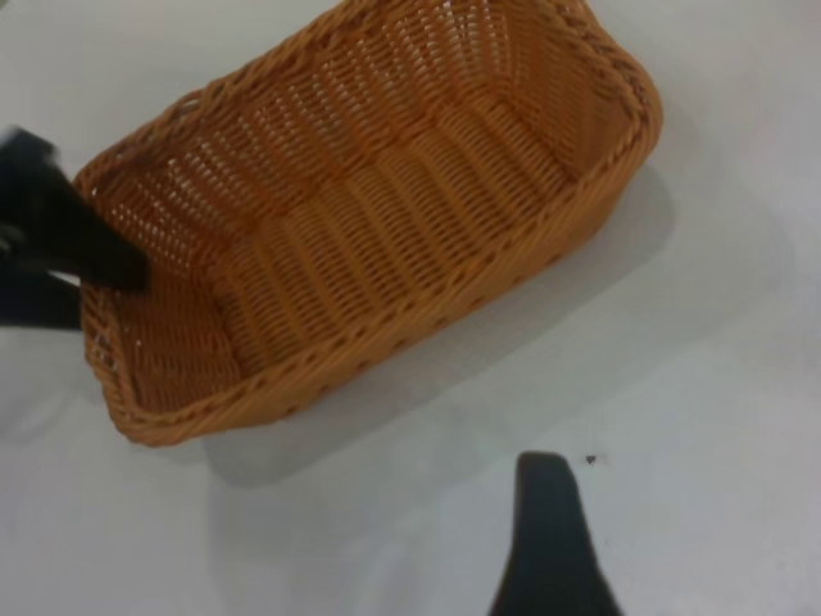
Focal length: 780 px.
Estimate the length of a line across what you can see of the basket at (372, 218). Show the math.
Real size ≈ 28.1 cm
Opposite edges: (84, 347), (609, 36)
Apparent size = √((609 - 84)² + (347 - 36)²) = 610 px
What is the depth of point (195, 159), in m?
0.428
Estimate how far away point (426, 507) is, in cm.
38.2
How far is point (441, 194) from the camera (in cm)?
44.4
